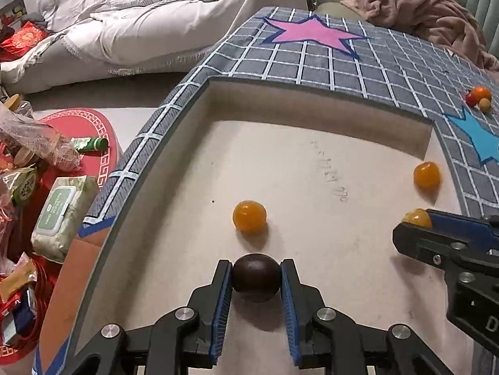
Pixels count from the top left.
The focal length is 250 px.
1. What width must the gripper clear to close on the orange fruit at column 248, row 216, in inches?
About 0.7 inches across.
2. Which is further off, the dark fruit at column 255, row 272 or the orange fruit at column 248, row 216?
The orange fruit is more distant.
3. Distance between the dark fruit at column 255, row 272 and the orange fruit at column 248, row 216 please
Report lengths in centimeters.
Just about 3.7 centimeters.
